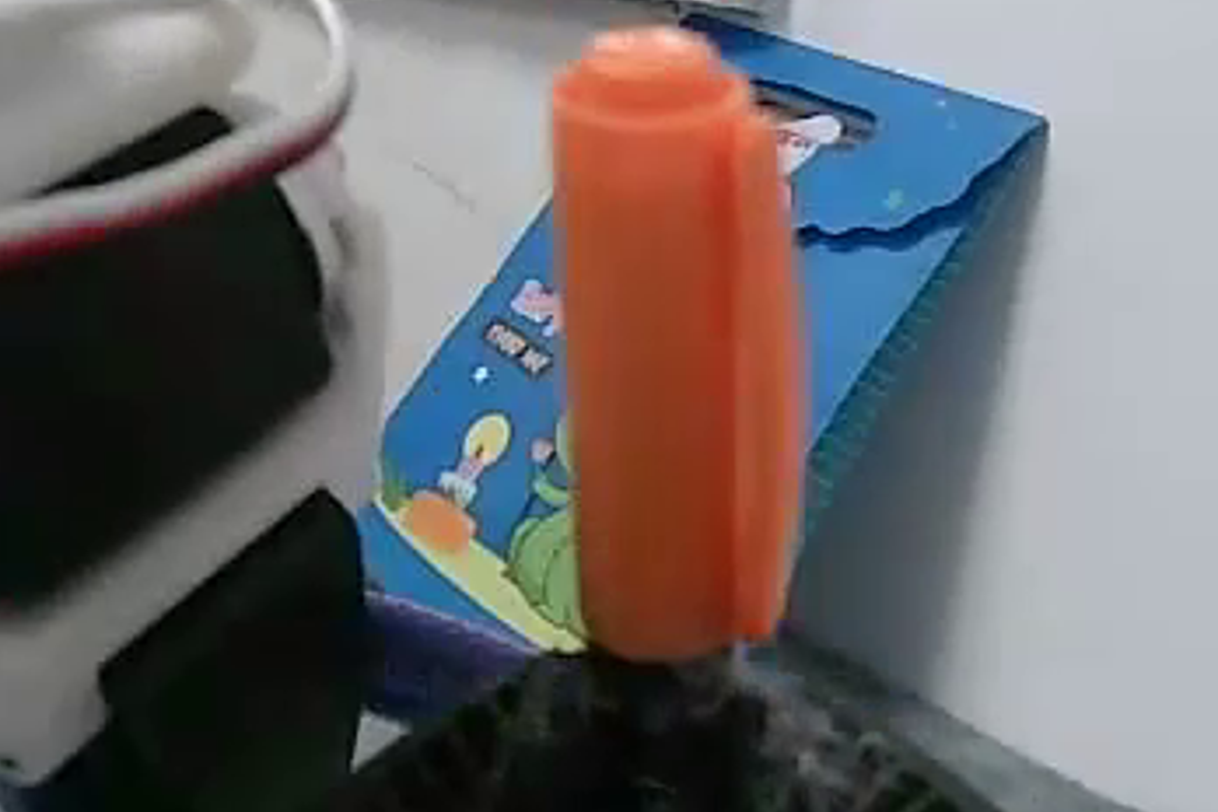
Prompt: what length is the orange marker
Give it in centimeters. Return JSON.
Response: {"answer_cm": 4.6}

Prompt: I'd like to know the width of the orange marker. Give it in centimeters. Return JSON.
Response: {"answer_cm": 1.8}

